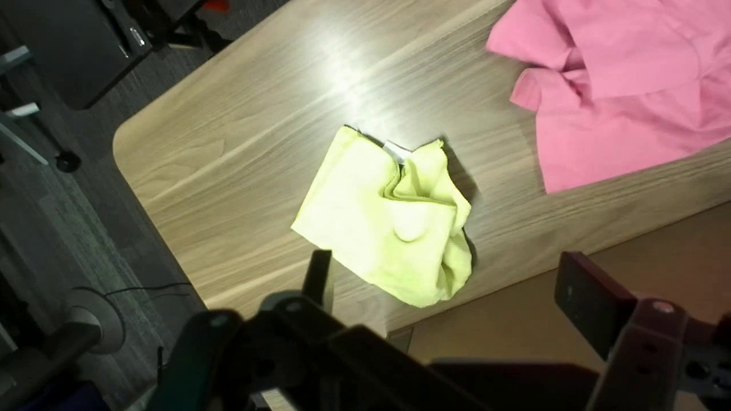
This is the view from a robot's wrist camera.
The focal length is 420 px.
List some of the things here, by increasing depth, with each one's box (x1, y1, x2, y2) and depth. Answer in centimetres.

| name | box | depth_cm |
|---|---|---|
| cardboard box | [397, 203, 731, 410] | 36.8 |
| pink cloth | [487, 0, 731, 193] | 37.7 |
| yellow cloth | [292, 126, 471, 307] | 46.7 |
| black office chair | [0, 46, 81, 172] | 151.8 |

